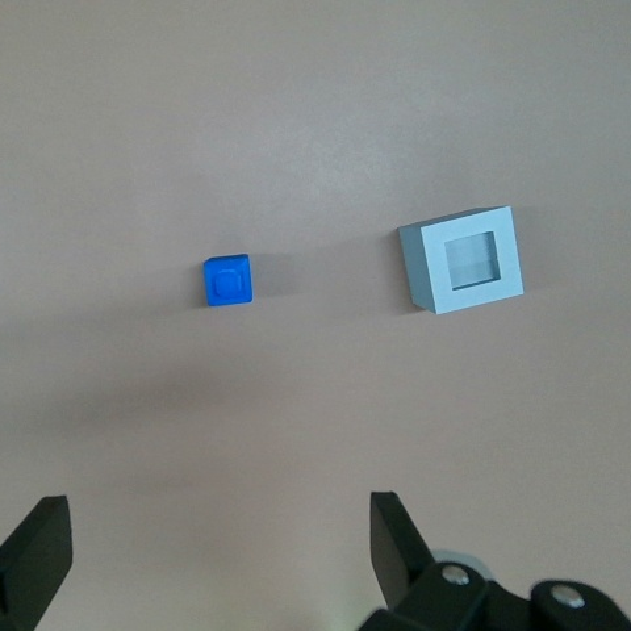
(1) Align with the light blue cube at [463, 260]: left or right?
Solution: right
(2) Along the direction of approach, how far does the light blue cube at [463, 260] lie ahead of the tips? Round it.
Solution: 37 cm
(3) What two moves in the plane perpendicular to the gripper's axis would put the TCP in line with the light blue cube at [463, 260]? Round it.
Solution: 22 cm to the right, 6 cm up
